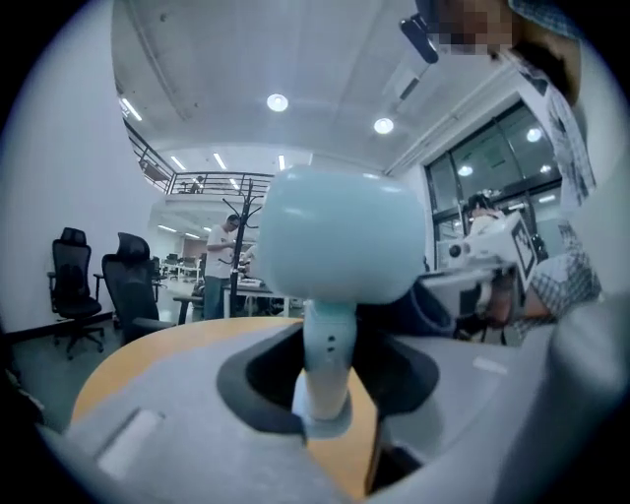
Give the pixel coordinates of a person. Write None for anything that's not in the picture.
column 219, row 265
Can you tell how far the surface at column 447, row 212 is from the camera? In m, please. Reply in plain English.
It's roughly 2.98 m from the lens.
